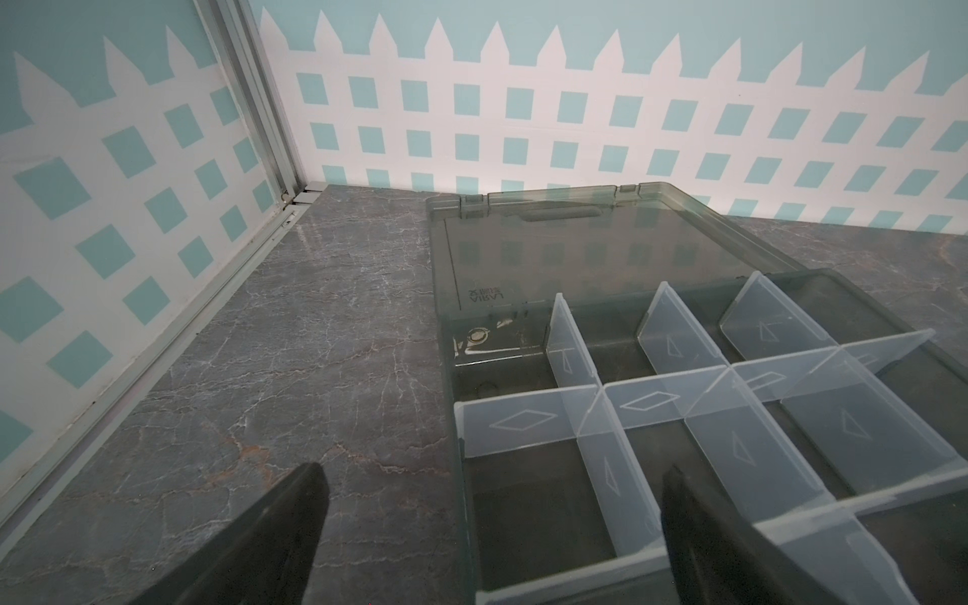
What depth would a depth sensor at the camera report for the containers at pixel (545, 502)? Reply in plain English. Roughly 0.180 metres from the viewpoint.
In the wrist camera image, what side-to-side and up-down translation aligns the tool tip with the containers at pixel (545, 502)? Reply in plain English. Approximately 0.031 metres right and 0.087 metres down.
